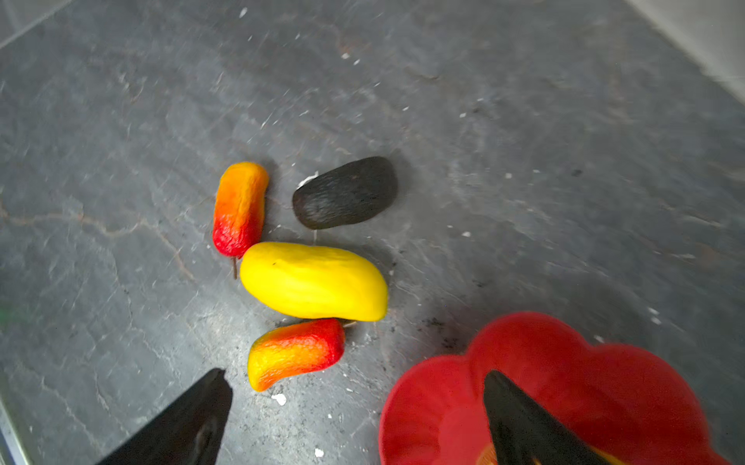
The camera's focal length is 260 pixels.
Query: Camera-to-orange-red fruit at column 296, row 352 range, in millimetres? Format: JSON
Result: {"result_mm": 201}
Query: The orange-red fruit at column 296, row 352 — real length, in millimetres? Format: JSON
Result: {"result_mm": 79}
